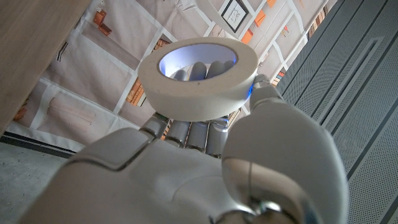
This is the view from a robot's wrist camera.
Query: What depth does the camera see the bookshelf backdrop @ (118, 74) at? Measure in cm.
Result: 52.7
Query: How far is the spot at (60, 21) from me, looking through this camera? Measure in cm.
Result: 37.5
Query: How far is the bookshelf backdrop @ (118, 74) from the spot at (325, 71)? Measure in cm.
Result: 180.8
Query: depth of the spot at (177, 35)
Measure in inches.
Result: 22.0
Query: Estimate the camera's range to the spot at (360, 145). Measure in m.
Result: 0.957
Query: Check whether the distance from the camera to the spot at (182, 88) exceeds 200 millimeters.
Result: No
